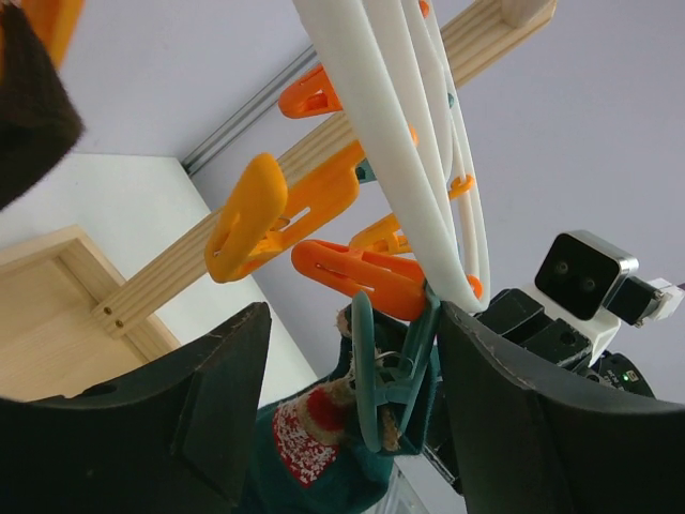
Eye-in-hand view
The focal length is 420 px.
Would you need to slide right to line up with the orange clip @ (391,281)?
Yes.
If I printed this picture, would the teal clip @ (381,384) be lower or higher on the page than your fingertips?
The teal clip @ (381,384) is lower in the picture.
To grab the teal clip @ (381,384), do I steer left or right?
Right, I think.
